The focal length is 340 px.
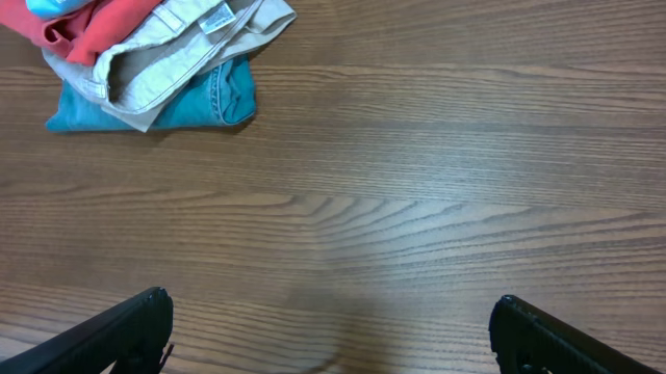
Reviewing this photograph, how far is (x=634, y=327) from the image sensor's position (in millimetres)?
317

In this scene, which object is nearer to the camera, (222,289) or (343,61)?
(222,289)

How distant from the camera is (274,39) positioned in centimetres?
42.2

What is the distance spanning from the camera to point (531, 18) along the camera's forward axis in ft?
1.284

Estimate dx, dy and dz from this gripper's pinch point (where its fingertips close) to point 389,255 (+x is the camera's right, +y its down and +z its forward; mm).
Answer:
(59, 37, 259)

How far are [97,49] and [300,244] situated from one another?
0.271m

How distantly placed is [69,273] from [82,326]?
0.416 metres

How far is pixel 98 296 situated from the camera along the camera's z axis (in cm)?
37.9

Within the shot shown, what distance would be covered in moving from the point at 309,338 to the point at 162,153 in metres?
0.275

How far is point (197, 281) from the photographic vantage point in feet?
1.216

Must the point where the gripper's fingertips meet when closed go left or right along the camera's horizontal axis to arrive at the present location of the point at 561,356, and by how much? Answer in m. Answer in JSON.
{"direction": "right", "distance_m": 0.047}

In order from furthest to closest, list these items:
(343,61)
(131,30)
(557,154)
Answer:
1. (343,61)
2. (557,154)
3. (131,30)

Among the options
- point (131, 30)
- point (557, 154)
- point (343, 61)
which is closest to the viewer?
point (131, 30)

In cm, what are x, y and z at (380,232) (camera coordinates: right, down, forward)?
(4.9, 4.7, 36.0)

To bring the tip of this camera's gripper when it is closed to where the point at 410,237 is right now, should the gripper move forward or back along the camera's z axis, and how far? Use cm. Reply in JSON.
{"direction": "forward", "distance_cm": 26.1}

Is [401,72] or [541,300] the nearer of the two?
[541,300]

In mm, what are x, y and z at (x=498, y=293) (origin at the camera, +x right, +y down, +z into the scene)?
(164, 105, 335)

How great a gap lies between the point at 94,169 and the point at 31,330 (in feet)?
0.633

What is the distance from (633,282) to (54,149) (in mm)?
668

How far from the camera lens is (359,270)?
355 millimetres

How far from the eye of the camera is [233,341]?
0.353 metres

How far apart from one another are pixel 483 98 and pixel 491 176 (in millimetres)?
90

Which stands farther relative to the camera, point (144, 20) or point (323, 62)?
point (323, 62)

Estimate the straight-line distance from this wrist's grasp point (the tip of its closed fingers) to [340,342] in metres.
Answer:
0.276

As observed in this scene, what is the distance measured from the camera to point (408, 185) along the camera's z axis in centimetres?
36.7

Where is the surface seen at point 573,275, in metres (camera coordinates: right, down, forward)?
(0.237, 0.087, 0.332)

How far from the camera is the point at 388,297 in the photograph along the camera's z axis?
346mm
